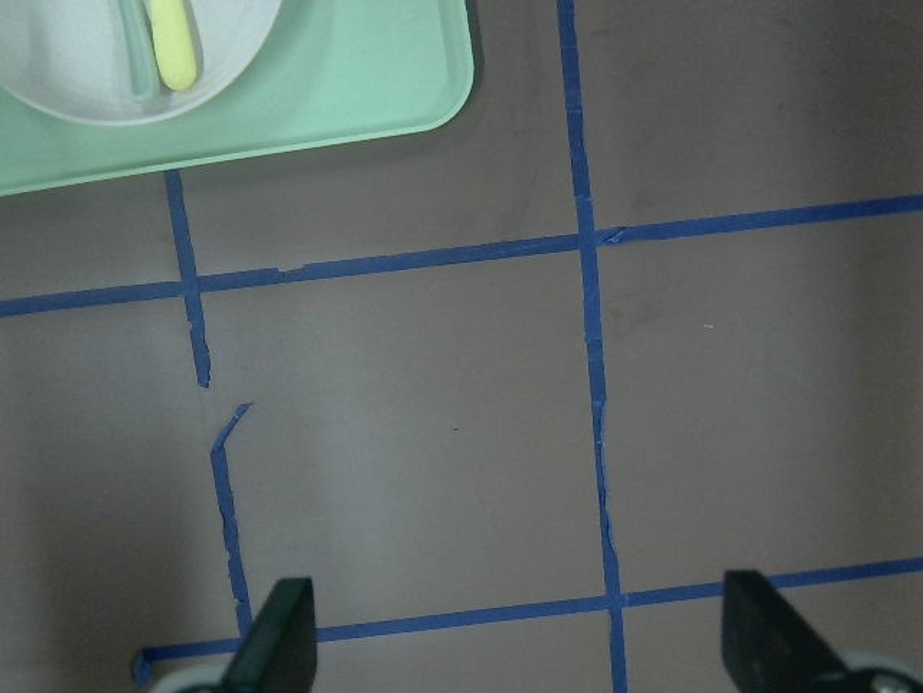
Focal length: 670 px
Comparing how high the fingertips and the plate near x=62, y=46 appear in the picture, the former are lower.
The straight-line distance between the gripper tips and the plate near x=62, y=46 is 40.4 centimeters.
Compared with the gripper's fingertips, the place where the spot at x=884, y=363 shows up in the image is higher.
